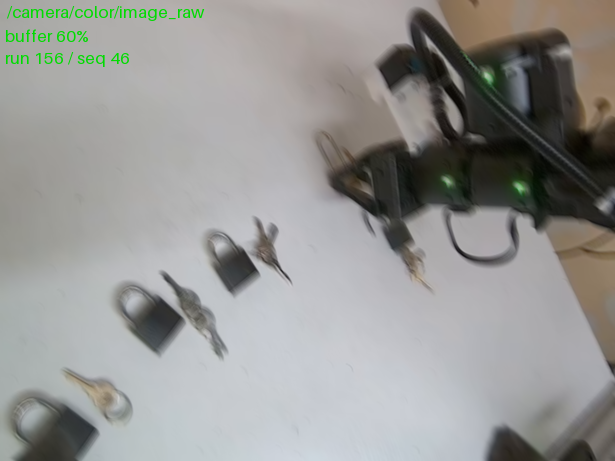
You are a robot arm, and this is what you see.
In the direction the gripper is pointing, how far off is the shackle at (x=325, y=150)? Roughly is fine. 412 millimeters from the fingertips.
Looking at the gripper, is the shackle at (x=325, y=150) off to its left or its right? Hmm, right.
